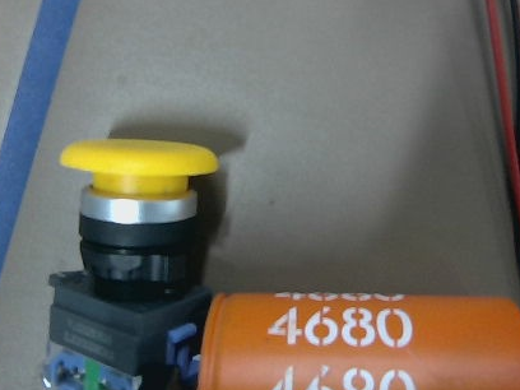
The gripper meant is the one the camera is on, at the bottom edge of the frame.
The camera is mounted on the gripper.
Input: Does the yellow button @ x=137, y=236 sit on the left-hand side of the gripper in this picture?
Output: yep
